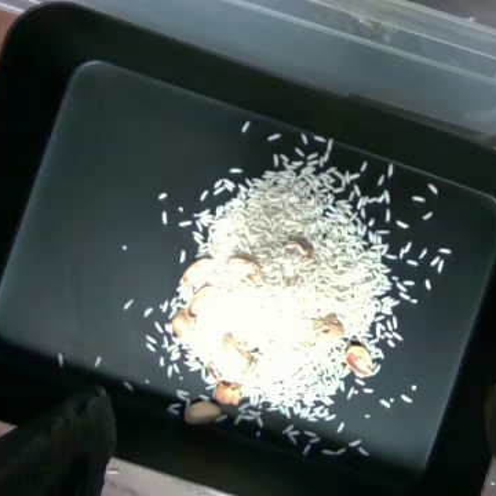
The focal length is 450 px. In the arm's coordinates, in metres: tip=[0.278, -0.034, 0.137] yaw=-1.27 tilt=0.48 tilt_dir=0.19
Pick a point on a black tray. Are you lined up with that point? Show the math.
Black tray: pixel (117, 110)
Going straight down, the gripper lands at: (278, 319)
Gap right in the image: about -0.088 m
Gap up in the image: about 0.109 m
Image right, in the arm's axes = (cos(yaw), sin(yaw)) = (cos(-1.27), sin(-1.27)) = (0.296, -0.955)
Image up, in the arm's axes = (-sin(yaw), cos(yaw)) = (0.955, 0.296)
Move = gap right * image right + gap up * image up = -0.088 * (0.296, -0.955) + 0.109 * (0.955, 0.296) = (0.078, 0.116) m
Target = tip + move = (0.278, -0.034) + (0.078, 0.116) = (0.356, 0.082) m
Length of the move = sqrt(0.078^2 + 0.116^2) = 0.140 m
Lined up (within 0.02 m)? 0.140 >= 0.02, so no
